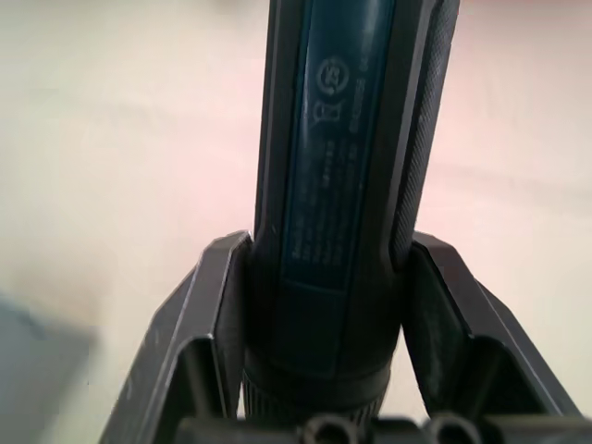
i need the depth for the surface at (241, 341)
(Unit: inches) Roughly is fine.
approximately 3 in
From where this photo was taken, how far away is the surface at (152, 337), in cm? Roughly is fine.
approximately 6 cm
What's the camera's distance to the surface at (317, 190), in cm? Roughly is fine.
approximately 7 cm
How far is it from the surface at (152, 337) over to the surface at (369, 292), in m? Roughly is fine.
approximately 0.04 m
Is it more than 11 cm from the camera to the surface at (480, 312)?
no
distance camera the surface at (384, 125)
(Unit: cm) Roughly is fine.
approximately 6 cm
